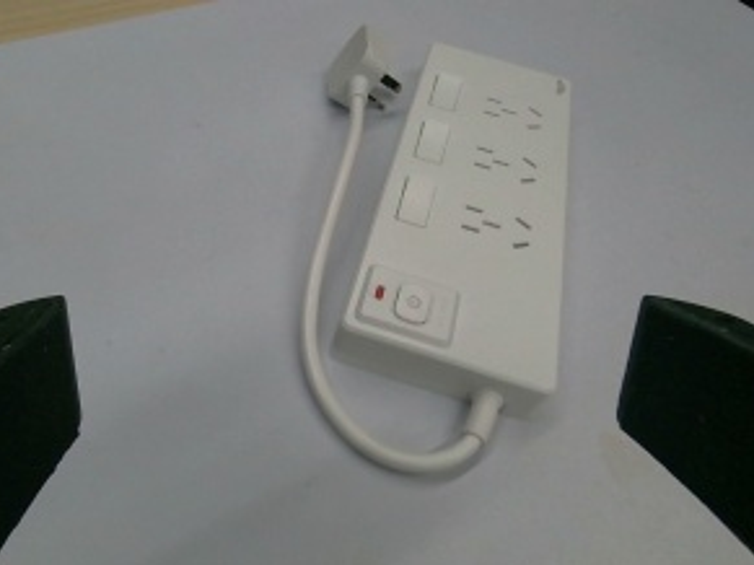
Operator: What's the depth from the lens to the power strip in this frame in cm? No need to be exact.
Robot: 22 cm
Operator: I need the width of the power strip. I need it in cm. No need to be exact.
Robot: 8 cm
